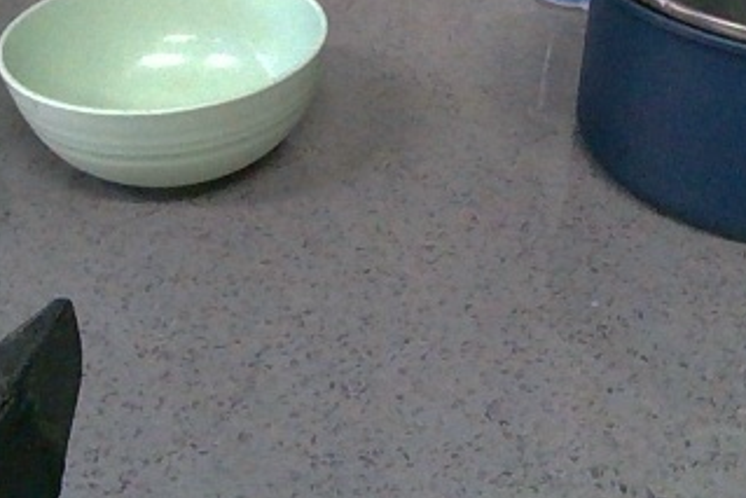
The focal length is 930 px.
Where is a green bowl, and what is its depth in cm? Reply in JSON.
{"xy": [157, 75], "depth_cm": 44.4}
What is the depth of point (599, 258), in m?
0.352
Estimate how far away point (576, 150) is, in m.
0.416
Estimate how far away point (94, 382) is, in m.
0.299
